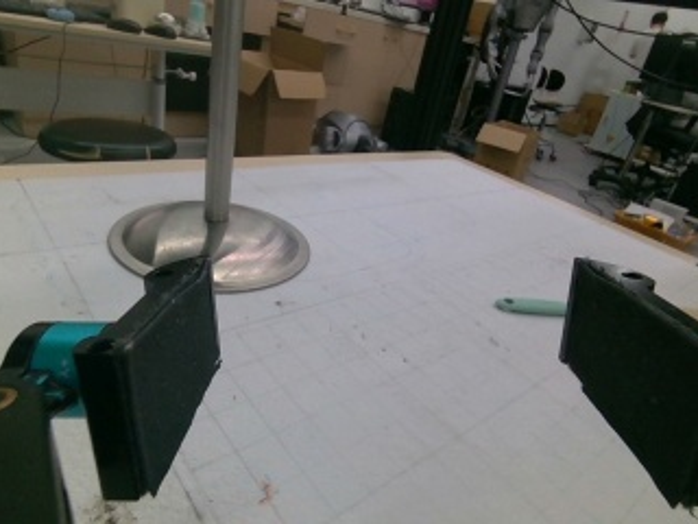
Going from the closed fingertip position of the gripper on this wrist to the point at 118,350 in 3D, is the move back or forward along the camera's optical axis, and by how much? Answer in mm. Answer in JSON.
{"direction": "back", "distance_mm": 49}

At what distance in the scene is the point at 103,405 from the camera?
65mm

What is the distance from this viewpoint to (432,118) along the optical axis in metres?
1.540

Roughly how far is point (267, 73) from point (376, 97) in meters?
1.367

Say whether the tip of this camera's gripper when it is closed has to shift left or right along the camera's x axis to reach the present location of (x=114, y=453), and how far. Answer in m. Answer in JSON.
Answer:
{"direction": "left", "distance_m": 0.042}

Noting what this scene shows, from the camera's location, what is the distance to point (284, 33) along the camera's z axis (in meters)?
2.582

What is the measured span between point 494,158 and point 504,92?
0.967 meters

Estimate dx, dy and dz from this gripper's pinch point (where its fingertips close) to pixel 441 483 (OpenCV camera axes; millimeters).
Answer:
(33, 93, 100)

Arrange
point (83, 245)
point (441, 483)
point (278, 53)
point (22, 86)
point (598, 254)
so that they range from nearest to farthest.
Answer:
point (441, 483)
point (83, 245)
point (598, 254)
point (22, 86)
point (278, 53)

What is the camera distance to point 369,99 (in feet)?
10.920

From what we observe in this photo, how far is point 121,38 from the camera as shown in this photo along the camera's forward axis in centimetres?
138.8

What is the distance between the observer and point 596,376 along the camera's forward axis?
90mm

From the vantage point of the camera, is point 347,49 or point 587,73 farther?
point 587,73

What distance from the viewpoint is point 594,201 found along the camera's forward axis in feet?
10.235

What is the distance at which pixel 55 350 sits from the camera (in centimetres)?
7.3

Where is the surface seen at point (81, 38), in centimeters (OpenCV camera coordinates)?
(-77.4, -64.8, 135.3)

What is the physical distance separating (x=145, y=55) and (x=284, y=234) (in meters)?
2.153

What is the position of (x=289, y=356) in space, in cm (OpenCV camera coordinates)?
(-3.4, 5.4, 26.9)

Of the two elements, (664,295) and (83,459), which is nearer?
(83,459)

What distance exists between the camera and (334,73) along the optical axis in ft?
9.873

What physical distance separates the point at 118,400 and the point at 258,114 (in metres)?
2.374

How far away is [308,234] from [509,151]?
9.142 feet

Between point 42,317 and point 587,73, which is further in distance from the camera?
point 587,73

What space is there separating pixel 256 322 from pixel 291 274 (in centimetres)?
6.3

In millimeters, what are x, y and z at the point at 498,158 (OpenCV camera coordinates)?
(944, -656, 2995)

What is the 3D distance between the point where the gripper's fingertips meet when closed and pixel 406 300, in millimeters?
238

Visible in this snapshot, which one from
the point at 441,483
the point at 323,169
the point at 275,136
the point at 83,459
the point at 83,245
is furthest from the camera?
the point at 275,136
